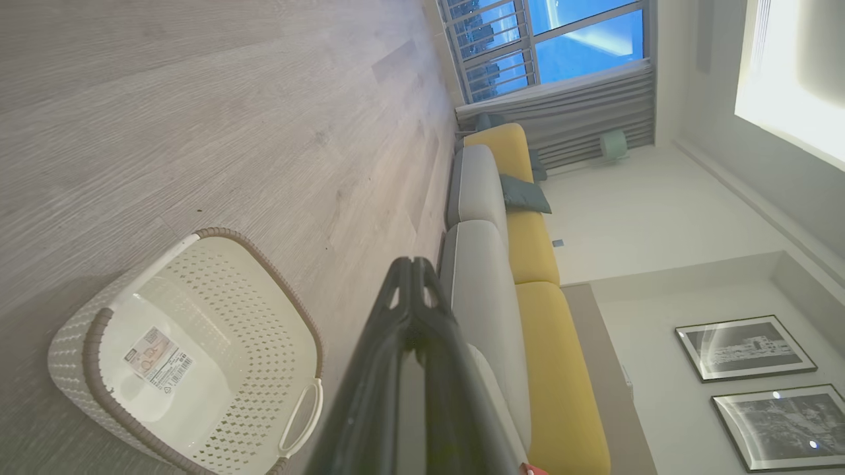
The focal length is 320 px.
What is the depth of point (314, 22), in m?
1.064
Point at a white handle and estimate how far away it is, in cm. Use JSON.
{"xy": [315, 383], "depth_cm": 51.4}
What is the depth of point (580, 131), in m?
3.801
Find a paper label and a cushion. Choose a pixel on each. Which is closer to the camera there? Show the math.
Paper label: pixel (160, 361), depth ≈ 43.2 cm
Cushion: pixel (568, 450), depth ≈ 140.8 cm
Depths: 43.2 < 140.8
Closer: paper label
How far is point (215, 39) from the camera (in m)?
0.653
